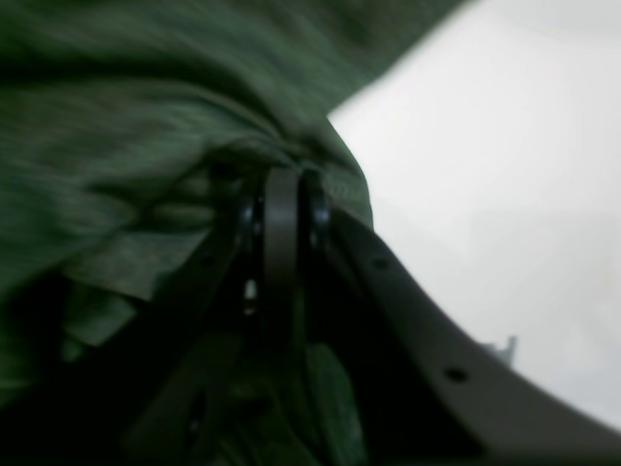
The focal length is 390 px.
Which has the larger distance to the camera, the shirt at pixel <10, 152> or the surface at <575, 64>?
The surface at <575, 64>.
